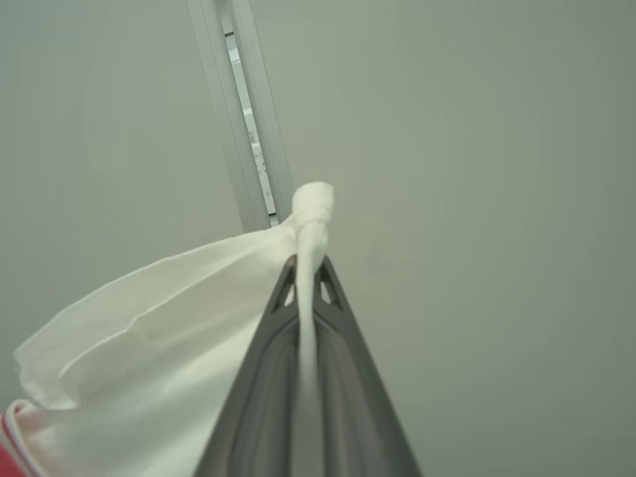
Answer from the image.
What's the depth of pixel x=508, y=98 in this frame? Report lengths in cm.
I'd say 39.1 cm.
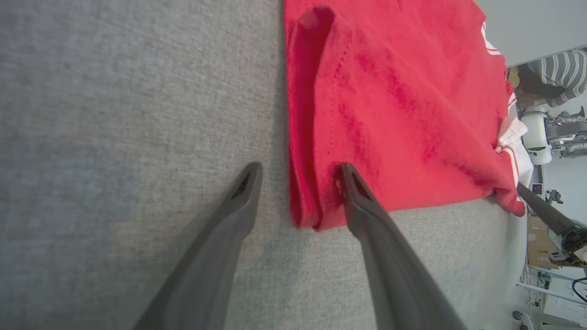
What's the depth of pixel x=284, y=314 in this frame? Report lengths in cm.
I'd say 9.7 cm.
